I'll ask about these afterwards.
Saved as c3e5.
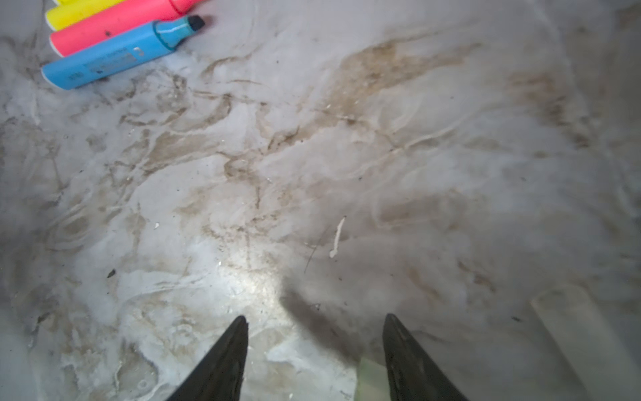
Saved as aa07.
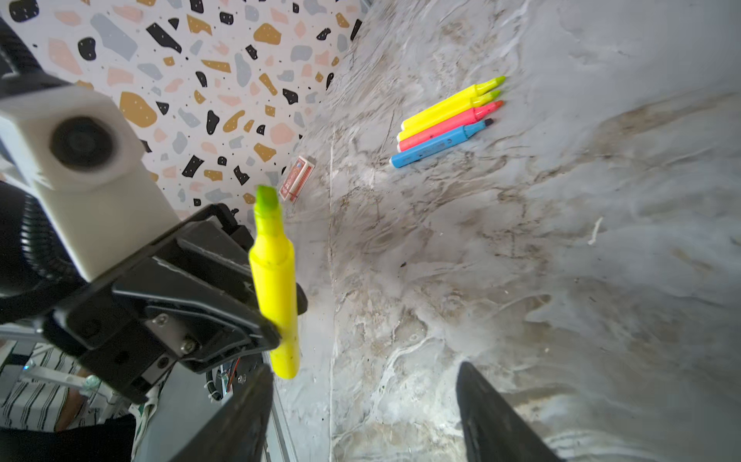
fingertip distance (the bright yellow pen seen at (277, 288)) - 4 centimetres
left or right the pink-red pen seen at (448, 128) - right
